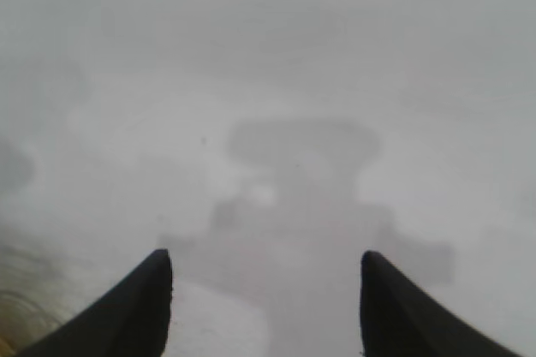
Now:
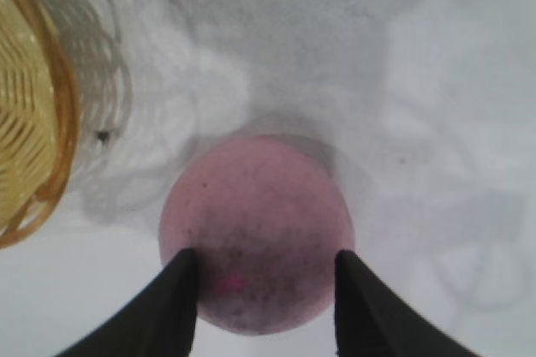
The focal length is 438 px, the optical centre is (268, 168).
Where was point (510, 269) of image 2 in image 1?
out of view
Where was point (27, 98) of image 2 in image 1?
out of view
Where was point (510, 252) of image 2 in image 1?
out of view
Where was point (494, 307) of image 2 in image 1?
out of view
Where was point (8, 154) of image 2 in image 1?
out of view
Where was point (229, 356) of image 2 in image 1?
out of view
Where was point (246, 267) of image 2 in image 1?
out of view
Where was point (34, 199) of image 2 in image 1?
out of view
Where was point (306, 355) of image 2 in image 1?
out of view
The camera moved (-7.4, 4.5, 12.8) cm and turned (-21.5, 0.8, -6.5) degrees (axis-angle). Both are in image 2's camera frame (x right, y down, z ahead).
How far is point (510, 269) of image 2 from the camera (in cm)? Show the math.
Same point in image 1: out of view, so can't triangulate
Estimated depth ≈ 17.1 cm
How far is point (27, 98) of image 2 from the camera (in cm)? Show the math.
Same point in image 1: out of view, so can't triangulate
Estimated depth ≈ 14.7 cm
